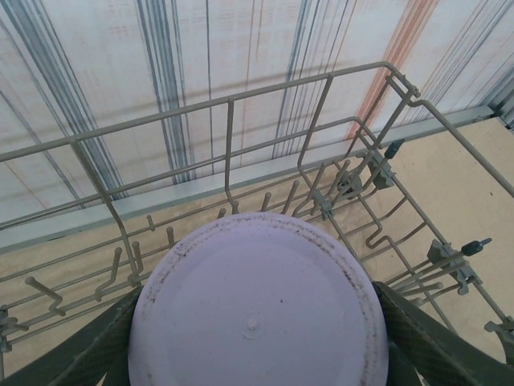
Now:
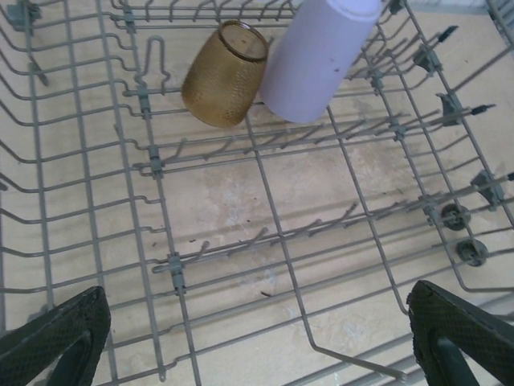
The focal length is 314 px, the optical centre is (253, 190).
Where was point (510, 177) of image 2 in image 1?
out of view
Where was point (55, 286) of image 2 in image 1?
out of view
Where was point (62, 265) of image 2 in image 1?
out of view
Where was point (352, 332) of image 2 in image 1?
out of view
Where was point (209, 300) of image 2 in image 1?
out of view
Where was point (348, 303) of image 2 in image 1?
out of view
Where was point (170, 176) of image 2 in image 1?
out of view
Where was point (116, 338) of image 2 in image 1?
out of view
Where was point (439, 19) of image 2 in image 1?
[437, 142]
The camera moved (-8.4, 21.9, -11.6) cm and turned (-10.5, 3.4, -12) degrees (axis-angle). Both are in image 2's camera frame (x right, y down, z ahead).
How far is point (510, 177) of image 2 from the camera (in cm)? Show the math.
Match in image 1: out of view, so can't triangulate
Depth by eye ~ 33.3 cm
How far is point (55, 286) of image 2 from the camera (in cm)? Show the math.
Match in image 1: out of view, so can't triangulate
Depth by eye ~ 28.0 cm
